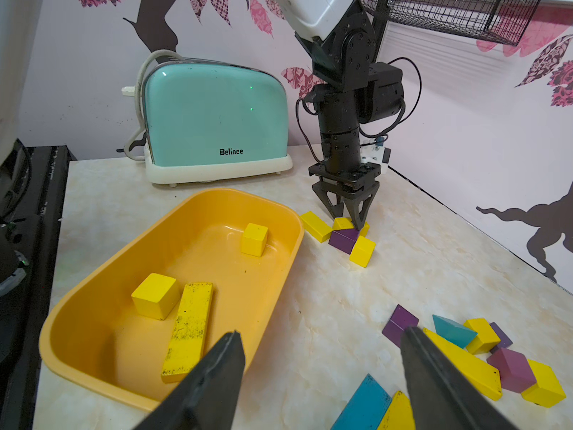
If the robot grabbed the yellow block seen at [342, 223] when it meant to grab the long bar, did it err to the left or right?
left
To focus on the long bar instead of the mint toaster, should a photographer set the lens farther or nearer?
nearer
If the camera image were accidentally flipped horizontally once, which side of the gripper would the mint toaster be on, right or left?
right
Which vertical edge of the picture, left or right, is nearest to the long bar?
right
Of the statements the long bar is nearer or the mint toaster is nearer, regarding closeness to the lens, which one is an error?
the mint toaster is nearer
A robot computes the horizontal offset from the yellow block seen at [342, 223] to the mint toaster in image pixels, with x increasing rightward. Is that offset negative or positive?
negative
